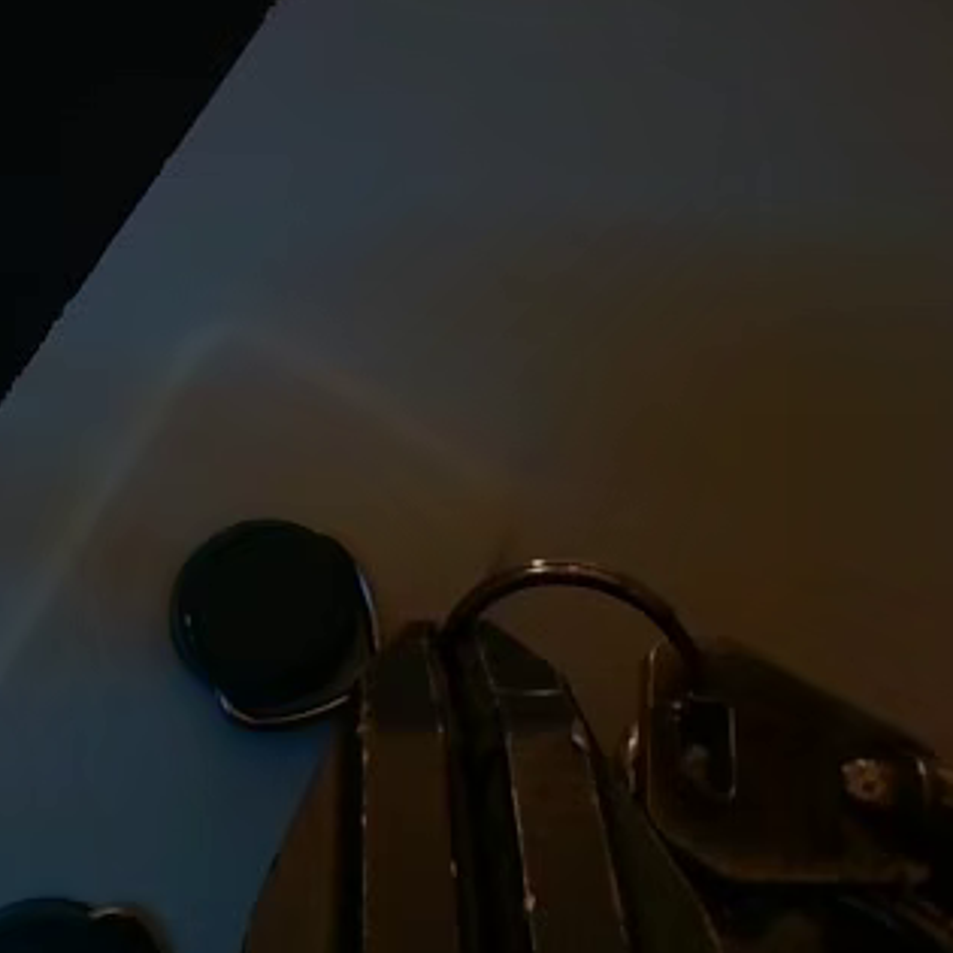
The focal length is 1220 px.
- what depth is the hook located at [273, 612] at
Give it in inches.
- 5 inches
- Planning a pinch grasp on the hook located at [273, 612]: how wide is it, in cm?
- 2 centimeters
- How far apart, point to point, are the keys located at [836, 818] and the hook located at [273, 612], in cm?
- 5 centimeters
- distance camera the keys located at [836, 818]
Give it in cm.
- 11 centimeters
